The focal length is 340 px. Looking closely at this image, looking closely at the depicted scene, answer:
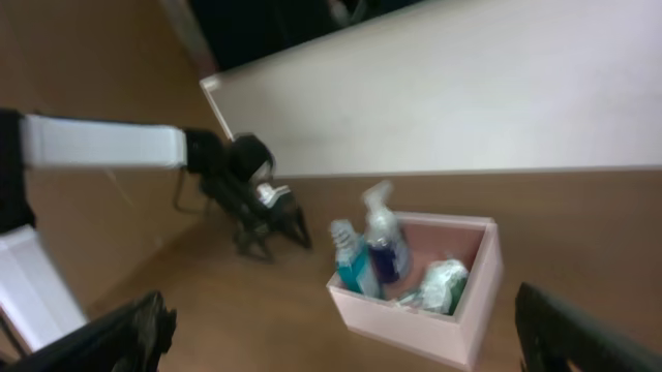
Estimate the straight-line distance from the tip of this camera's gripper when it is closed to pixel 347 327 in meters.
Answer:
0.489

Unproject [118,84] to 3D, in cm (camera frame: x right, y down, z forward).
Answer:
(-62.0, -29.8, 98.4)

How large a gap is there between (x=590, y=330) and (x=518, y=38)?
2.311 ft

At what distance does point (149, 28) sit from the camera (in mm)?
1055

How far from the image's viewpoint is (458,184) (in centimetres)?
79.0

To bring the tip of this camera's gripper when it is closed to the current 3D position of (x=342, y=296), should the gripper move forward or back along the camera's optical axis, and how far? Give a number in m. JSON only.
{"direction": "forward", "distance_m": 0.395}

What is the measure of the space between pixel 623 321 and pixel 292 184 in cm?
88.3

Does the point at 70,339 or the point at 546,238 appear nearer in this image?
the point at 70,339

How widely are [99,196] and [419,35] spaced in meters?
0.919

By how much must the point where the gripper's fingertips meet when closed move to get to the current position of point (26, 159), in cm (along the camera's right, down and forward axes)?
(-31.6, -6.1, 25.3)

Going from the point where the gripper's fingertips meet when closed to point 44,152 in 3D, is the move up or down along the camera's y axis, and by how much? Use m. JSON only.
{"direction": "up", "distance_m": 0.070}

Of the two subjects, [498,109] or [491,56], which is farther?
[498,109]

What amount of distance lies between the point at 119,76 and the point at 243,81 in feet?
1.177

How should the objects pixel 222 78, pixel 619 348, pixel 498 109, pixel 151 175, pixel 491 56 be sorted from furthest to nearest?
pixel 222 78
pixel 151 175
pixel 498 109
pixel 491 56
pixel 619 348

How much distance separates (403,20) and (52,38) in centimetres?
89.4

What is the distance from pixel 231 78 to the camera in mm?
1098

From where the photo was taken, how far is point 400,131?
0.868 metres

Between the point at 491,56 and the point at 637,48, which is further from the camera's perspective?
the point at 491,56

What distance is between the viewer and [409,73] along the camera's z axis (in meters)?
0.774

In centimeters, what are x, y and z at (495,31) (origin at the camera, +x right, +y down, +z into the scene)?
(32.2, -29.5, 63.8)

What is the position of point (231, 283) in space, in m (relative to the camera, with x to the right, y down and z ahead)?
(-0.218, 0.222, 0.753)

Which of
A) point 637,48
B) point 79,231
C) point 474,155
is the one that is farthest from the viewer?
point 79,231

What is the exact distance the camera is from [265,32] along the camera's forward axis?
103.4 cm

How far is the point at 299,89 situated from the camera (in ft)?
3.171

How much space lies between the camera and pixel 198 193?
45.05 inches

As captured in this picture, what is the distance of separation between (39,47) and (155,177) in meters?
0.427

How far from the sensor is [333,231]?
477 mm
